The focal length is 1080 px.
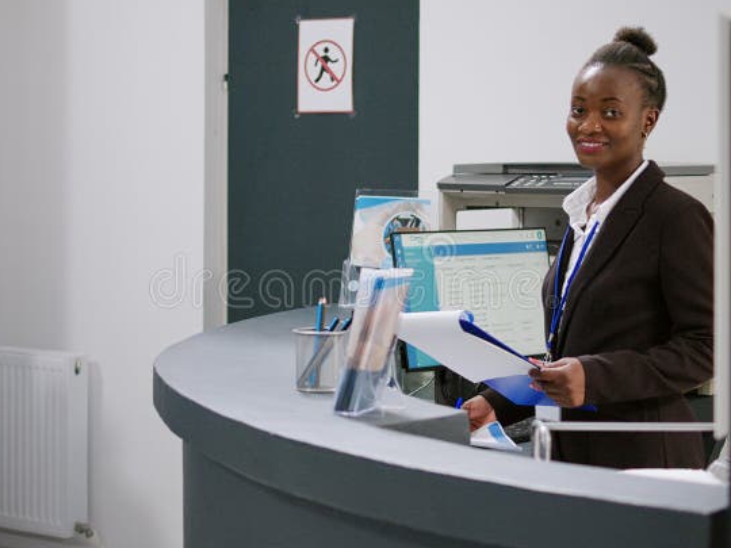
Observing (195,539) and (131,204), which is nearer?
(195,539)

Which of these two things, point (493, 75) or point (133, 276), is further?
point (133, 276)

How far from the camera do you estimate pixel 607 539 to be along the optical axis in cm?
110

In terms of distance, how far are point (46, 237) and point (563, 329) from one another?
2849 millimetres

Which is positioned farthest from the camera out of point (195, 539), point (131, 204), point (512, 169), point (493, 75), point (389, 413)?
point (131, 204)

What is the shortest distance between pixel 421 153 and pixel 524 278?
1.12 meters

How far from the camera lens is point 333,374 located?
173 centimetres

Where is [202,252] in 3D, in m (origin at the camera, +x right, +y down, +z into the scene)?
(-0.60, -0.08, 3.99)

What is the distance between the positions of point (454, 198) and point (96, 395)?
196 centimetres

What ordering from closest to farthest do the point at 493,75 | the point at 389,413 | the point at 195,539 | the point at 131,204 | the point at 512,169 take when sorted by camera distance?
the point at 389,413
the point at 195,539
the point at 512,169
the point at 493,75
the point at 131,204

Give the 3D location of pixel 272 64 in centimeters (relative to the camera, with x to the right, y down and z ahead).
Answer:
(-34, -78, 399)

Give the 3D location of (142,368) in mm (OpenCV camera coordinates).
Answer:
(-850, 362, 4110)

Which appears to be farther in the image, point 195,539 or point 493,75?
point 493,75

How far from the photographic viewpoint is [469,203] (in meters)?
2.88

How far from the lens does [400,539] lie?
4.30 feet

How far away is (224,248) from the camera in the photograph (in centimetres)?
413

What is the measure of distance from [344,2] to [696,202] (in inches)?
90.0

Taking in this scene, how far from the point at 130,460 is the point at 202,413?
2.64 metres

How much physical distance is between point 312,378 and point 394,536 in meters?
0.45

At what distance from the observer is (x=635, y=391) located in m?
1.73

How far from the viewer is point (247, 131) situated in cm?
406

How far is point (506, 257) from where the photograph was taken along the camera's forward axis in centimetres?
253

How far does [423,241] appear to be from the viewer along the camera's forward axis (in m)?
2.39
